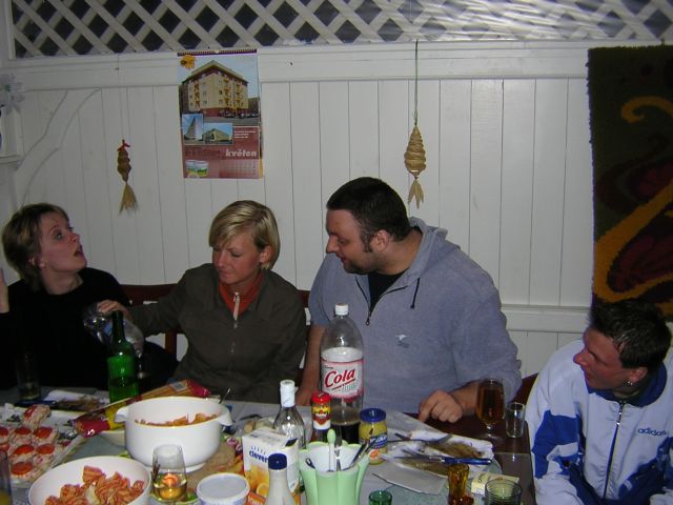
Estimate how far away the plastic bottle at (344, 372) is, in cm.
172.5
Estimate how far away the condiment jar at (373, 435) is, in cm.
165.5
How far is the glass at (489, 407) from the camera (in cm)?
173.6
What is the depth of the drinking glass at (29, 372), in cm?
204.1
